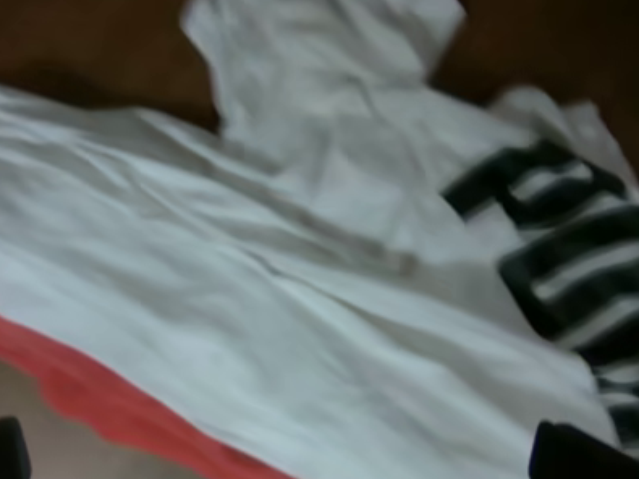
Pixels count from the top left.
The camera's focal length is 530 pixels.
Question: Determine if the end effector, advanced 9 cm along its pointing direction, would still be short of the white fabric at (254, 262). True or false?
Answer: True

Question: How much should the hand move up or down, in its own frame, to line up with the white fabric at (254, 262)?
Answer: Down 4.7 cm

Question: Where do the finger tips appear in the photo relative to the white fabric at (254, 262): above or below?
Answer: Below

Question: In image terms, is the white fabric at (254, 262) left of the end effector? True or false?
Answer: True

